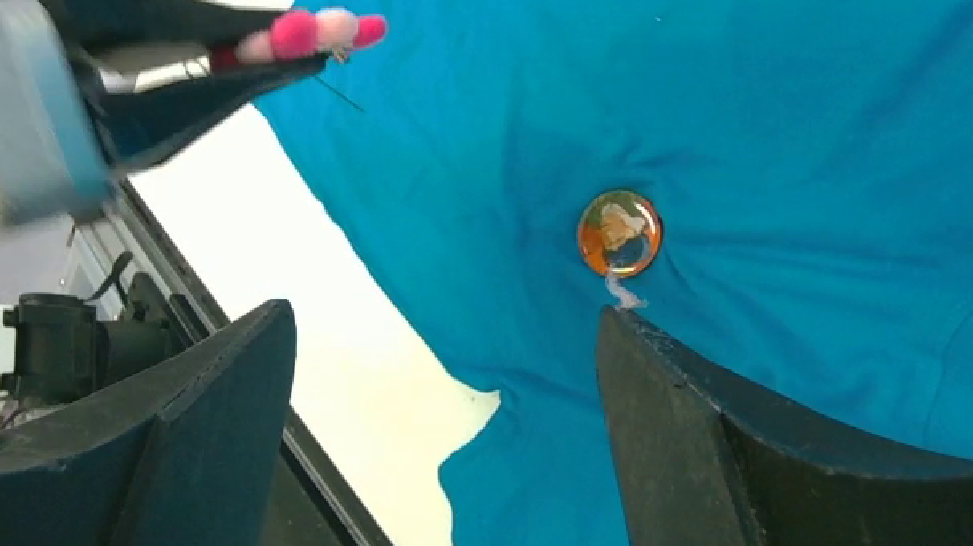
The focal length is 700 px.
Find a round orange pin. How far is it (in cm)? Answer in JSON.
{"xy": [620, 222], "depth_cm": 34.4}
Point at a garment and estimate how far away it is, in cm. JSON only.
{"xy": [805, 39], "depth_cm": 29.9}
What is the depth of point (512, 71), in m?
0.41
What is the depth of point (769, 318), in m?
0.29
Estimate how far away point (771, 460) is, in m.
0.07
